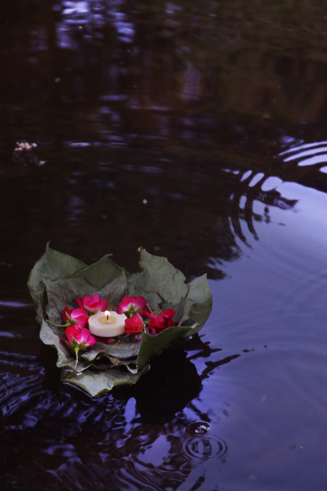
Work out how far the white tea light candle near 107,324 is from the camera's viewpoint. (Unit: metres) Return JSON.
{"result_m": 0.790}
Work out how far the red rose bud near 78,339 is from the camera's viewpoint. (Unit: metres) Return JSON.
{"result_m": 0.773}
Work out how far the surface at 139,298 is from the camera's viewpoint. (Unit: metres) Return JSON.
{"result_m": 0.822}
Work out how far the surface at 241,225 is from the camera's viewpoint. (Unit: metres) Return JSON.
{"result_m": 1.030}
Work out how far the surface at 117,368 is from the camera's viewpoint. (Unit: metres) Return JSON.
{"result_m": 0.767}
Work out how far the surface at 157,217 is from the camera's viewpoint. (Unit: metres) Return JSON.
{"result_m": 1.033}
